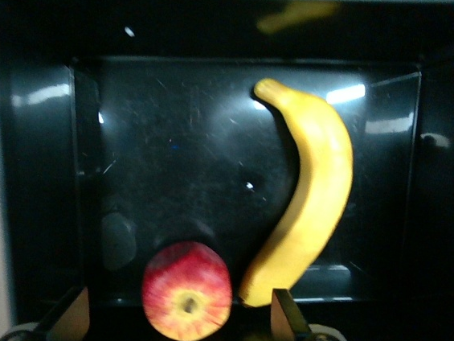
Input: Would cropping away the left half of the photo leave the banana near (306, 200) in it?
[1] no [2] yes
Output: [2] yes
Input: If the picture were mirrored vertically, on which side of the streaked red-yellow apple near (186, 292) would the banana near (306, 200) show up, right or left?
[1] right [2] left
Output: [1] right
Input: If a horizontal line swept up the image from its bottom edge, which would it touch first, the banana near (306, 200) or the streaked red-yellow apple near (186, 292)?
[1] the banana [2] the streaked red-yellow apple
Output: [2] the streaked red-yellow apple
